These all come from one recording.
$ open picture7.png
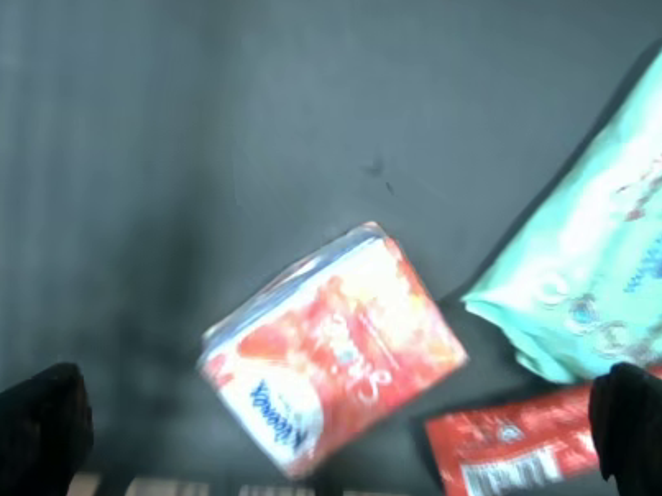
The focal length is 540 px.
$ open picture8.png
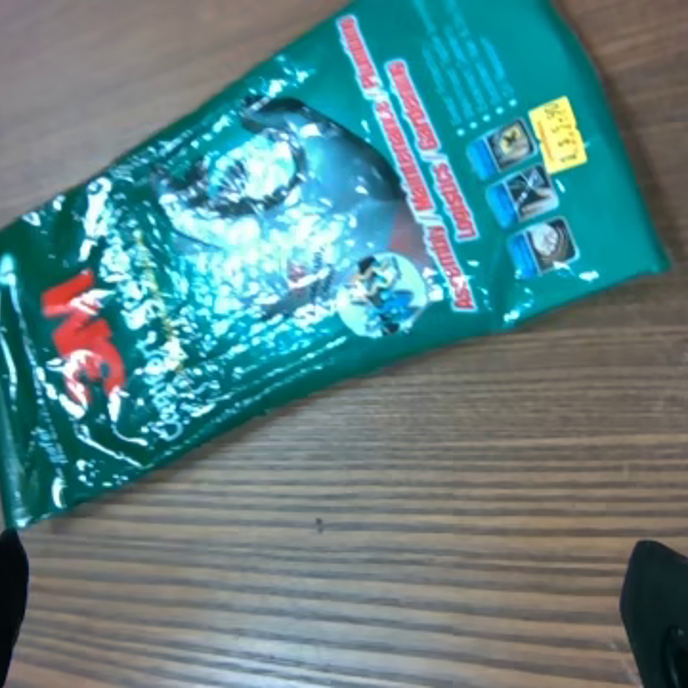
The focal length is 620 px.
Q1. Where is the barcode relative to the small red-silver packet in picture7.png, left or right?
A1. right

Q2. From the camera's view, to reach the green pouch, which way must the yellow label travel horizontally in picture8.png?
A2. left

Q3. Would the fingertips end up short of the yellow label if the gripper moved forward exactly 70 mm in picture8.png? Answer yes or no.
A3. yes

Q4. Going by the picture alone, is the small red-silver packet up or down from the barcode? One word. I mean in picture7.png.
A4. up

